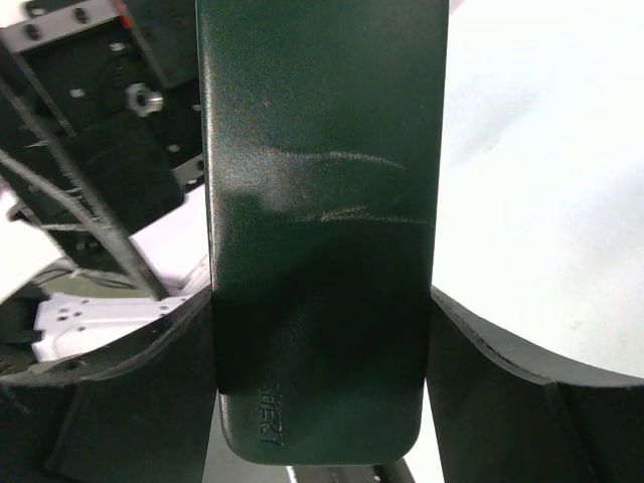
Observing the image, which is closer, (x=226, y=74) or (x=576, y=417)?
(x=576, y=417)

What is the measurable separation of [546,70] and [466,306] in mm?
310

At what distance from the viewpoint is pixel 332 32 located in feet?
0.353

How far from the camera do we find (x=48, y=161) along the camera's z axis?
0.144 m

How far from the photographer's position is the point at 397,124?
11.3 cm

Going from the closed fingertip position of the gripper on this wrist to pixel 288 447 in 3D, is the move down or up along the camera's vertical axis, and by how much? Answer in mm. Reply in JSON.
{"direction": "down", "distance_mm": 52}

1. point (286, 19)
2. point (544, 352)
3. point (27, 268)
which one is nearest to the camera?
point (544, 352)

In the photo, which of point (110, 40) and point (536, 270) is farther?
point (536, 270)

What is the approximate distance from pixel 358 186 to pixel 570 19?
0.542 metres

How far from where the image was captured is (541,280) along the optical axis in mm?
412

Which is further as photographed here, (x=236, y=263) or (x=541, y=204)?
(x=541, y=204)

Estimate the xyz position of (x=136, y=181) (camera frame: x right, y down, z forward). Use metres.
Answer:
(-0.092, -0.030, 0.189)

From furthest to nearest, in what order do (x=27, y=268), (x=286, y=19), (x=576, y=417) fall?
(x=27, y=268) > (x=286, y=19) > (x=576, y=417)

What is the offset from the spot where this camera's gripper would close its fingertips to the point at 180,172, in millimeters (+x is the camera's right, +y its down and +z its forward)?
(-76, -55, 57)

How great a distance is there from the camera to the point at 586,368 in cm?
7.0

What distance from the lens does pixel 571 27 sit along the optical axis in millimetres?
483

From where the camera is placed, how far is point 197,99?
0.208m

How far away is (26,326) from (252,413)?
41.0 cm

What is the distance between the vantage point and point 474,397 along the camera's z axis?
8.2 cm

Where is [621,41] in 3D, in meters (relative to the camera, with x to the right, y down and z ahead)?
(0.332, -0.228, 0.438)

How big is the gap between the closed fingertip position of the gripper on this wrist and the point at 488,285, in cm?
35.1

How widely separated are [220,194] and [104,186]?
96mm

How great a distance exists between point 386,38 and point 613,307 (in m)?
0.378

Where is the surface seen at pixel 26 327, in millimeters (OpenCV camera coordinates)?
(-318, 88, 412)

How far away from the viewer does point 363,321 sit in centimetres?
12.5

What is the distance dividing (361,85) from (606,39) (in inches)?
19.69

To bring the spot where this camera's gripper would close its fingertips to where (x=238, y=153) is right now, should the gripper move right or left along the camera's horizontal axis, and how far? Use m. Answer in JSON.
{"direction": "left", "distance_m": 0.024}
